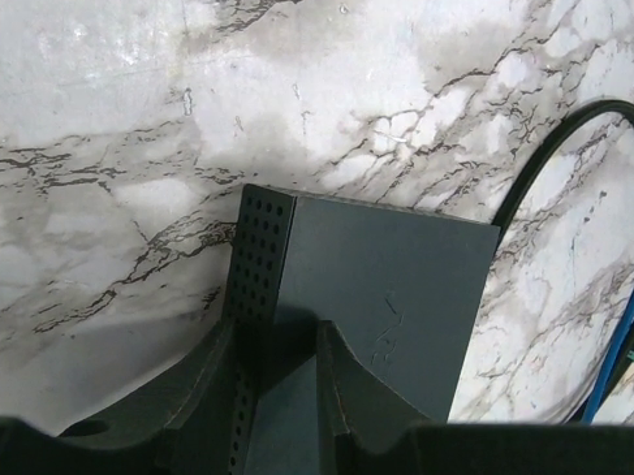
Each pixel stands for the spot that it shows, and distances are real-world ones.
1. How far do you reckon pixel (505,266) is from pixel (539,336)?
approx. 0.073m
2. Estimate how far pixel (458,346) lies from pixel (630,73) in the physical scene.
approx. 0.196m
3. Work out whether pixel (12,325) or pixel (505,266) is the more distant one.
pixel (505,266)
